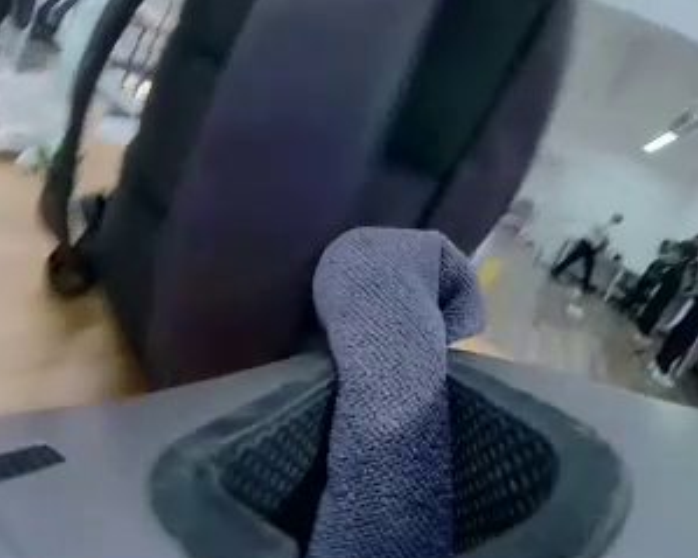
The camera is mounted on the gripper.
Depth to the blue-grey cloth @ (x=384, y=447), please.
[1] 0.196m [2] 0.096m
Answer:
[2]
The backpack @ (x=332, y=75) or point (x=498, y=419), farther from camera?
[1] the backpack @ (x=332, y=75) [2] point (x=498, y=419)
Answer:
[1]
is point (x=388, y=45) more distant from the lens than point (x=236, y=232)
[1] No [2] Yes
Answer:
[1]
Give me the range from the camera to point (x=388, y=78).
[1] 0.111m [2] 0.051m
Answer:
[1]
